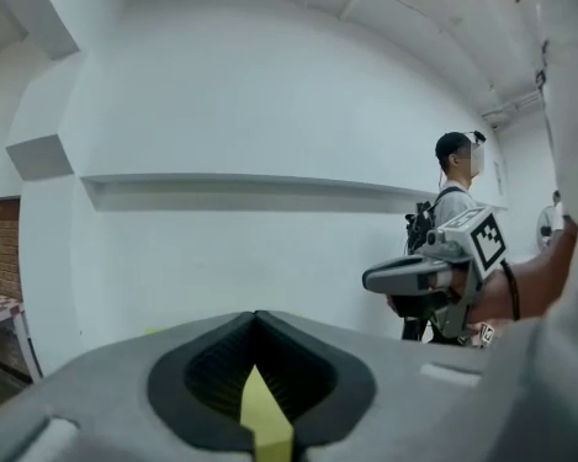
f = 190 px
(1) please estimate depth for pixel (95, 118)
Solution: 52.6 centimetres
(2) How far do you reckon pixel (407, 201) is from pixel (100, 194)?
Solution: 207.2 centimetres
(3) Which has the larger depth value, pixel (393, 327) or pixel (325, 138)?
Solution: pixel (393, 327)
